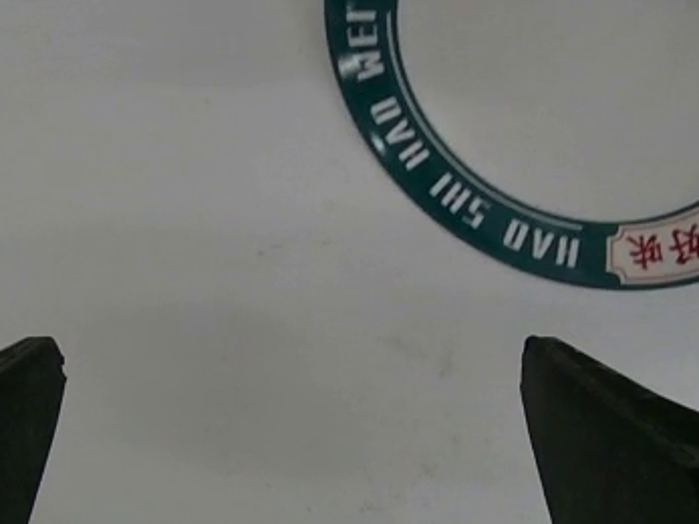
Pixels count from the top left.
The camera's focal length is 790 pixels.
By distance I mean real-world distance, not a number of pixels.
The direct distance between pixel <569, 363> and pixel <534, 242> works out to 0.198m.
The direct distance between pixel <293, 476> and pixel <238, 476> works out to 0.028m.
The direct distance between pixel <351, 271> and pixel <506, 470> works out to 0.109m.
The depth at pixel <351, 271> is 0.344m.
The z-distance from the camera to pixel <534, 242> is 0.319m.
